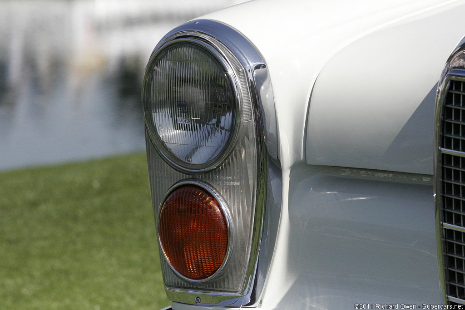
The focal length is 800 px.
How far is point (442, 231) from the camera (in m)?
0.942
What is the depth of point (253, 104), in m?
1.007
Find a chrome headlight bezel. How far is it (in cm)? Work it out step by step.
Position in the image: (235, 85)
Edge pixels: (191, 173), (205, 35)
Size in the image = sqrt((205 - 191)**2 + (173 - 35)**2) = 139 px
Physical size ~ 18.0 cm
Distance = focal length * physical size / size in the image = 800 * 18.0 / 139 = 103.6 cm
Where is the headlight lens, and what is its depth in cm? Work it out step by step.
Position in the image: (191, 105)
Edge pixels: (182, 39), (200, 171)
Size in the image = sqrt((200 - 182)**2 + (171 - 39)**2) = 133 px
Physical size ~ 17.5 cm
Distance = focal length * physical size / size in the image = 800 * 17.5 / 133 = 105.3 cm
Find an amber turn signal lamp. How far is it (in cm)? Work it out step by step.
Position in the image: (193, 232)
Edge pixels: (186, 184), (201, 280)
Size in the image = sqrt((201 - 186)**2 + (280 - 184)**2) = 97 px
Physical size ~ 13.1 cm
Distance = focal length * physical size / size in the image = 800 * 13.1 / 97 = 108.0 cm
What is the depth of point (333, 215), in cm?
102.5
